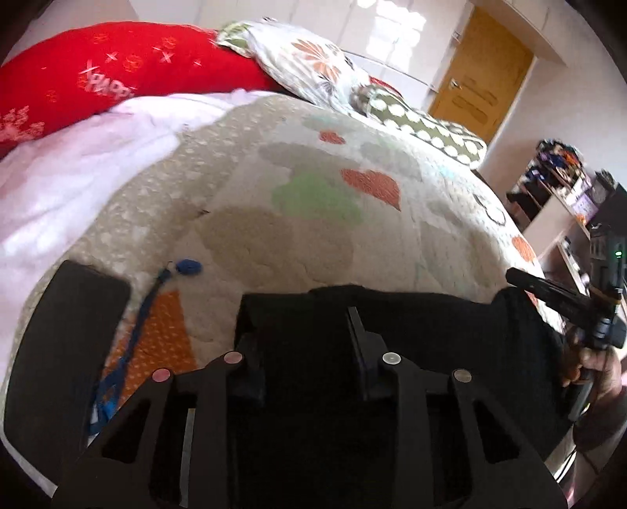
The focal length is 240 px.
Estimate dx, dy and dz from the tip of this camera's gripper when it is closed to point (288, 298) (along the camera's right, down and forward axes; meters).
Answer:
(-0.012, -0.011, 0.005)

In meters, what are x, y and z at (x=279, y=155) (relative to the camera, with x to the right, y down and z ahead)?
(-0.041, -0.135, 0.301)

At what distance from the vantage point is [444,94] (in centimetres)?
193.6

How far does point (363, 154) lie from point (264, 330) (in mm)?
349

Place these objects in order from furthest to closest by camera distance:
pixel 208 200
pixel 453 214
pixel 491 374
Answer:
pixel 453 214 > pixel 208 200 > pixel 491 374

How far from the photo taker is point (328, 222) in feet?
0.769

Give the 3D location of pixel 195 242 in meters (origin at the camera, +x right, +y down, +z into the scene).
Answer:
(-0.091, -0.012, 0.177)

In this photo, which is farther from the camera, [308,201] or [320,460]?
[308,201]

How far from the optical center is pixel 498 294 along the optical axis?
0.231 m

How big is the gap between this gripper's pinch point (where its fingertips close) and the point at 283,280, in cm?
5.3

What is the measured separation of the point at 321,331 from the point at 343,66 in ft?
2.566

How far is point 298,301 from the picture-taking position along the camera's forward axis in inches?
5.29

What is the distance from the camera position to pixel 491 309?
0.625ft

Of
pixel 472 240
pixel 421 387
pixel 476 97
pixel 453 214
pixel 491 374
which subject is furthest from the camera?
pixel 476 97

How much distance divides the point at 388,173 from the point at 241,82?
44.1 cm

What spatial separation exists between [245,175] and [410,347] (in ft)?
0.765

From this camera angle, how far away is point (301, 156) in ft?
1.028

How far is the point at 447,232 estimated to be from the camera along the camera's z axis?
0.294m

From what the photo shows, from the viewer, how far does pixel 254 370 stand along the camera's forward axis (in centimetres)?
7.9

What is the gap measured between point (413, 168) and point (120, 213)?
447 millimetres

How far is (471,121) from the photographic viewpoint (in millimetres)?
2081

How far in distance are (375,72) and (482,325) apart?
2.104m

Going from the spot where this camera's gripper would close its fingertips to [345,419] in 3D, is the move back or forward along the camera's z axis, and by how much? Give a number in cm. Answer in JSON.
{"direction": "back", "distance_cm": 3.8}

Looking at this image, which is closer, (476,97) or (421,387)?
(421,387)

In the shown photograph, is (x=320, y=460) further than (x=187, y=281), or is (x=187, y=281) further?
(x=187, y=281)

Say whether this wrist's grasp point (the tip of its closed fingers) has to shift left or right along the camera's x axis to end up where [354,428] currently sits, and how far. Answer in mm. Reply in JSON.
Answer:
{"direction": "right", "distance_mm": 20}

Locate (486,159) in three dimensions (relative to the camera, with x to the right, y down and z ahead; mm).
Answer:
(2262, -1258, 2325)
